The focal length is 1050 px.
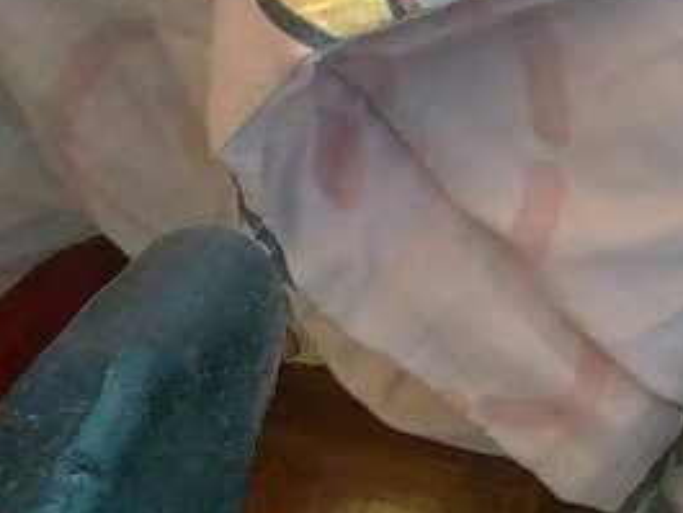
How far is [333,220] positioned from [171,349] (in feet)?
0.583

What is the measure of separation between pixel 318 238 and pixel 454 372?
52mm

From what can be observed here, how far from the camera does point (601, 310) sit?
258mm

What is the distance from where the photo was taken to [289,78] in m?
0.202

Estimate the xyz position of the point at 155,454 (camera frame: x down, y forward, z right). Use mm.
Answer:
(13, 72, -12)

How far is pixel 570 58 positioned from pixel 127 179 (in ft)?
0.563

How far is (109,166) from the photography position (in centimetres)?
34.7

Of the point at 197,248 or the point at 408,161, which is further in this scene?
the point at 408,161

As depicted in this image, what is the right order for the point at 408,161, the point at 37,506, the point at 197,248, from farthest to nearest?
the point at 408,161
the point at 197,248
the point at 37,506

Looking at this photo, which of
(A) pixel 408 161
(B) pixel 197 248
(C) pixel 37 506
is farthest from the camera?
(A) pixel 408 161

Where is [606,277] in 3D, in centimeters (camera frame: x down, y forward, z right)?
(0.5, 25.3, 6.5)

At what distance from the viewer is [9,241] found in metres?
0.458

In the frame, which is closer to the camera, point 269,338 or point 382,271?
point 269,338

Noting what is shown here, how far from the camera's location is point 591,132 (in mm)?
233

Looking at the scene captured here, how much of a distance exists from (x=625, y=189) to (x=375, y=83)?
64 millimetres

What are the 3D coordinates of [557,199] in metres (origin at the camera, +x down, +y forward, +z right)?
(-0.014, 0.244, 0.051)

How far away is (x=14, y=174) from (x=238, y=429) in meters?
0.336

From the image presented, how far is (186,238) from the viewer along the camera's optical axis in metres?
0.097

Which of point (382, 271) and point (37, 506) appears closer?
point (37, 506)

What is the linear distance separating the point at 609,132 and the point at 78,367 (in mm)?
180

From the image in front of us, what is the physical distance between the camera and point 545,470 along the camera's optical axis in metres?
0.287

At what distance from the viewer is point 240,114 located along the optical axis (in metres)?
0.211

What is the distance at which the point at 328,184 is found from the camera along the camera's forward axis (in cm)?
24.9
